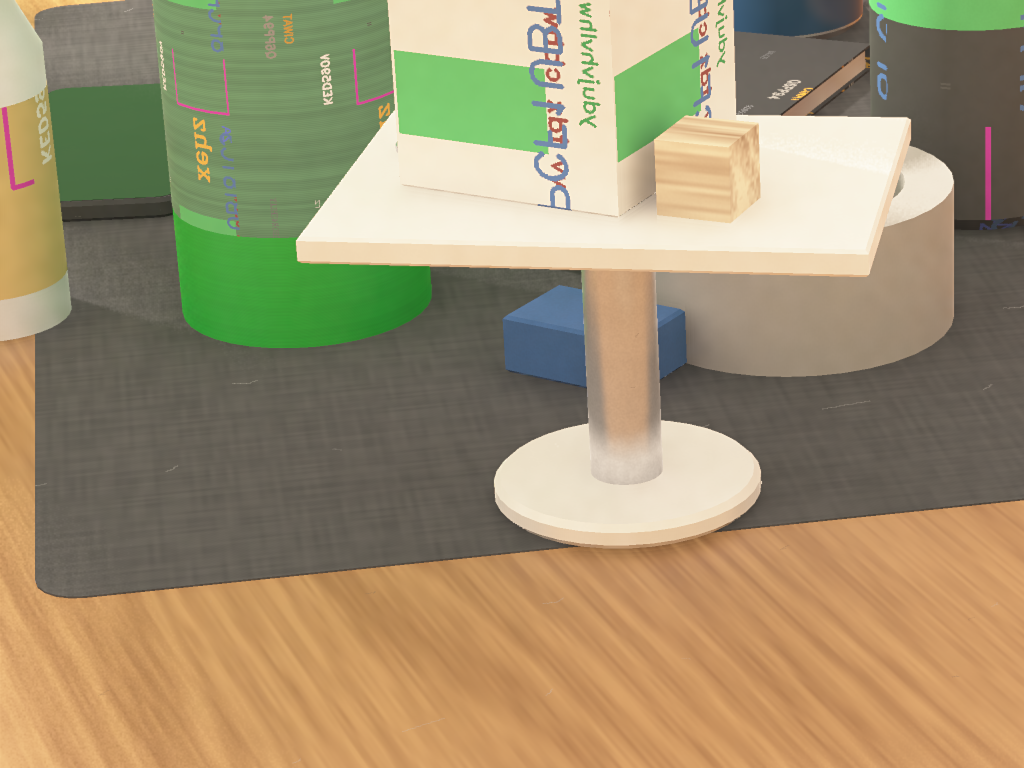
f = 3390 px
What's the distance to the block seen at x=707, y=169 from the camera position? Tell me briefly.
Roughly 37.2 inches from the viewpoint.
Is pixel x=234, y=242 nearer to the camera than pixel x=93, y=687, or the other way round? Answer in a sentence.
The closer one is pixel x=93, y=687.
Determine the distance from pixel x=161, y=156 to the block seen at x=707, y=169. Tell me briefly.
Around 16.8 inches, point to point.
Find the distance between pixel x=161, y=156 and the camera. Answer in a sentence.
The camera is 52.2 inches from pixel x=161, y=156.
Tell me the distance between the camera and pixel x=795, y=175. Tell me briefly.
Maybe 38.7 inches.
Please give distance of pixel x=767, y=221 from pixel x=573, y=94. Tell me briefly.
About 2.6 inches.
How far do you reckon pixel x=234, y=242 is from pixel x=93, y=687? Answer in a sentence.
It comes to 9.9 inches.
